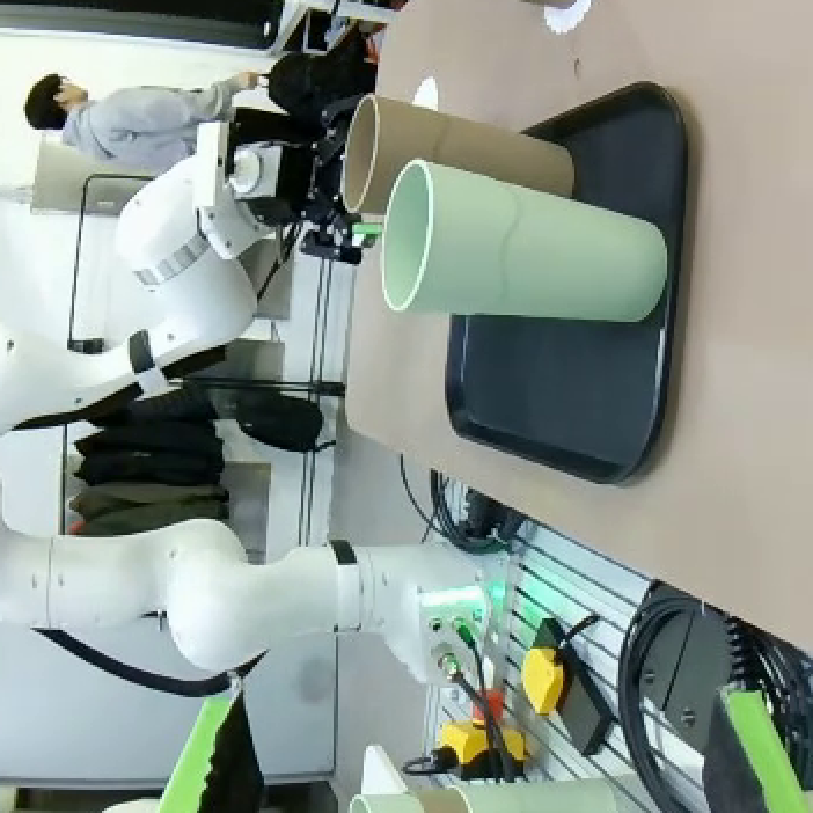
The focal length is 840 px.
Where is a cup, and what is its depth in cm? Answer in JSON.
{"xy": [473, 242], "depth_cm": 43.3}
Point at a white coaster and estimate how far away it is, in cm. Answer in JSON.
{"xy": [561, 22], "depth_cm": 61.7}
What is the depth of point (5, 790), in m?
4.273
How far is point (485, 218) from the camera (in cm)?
43.4
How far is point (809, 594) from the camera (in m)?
0.381
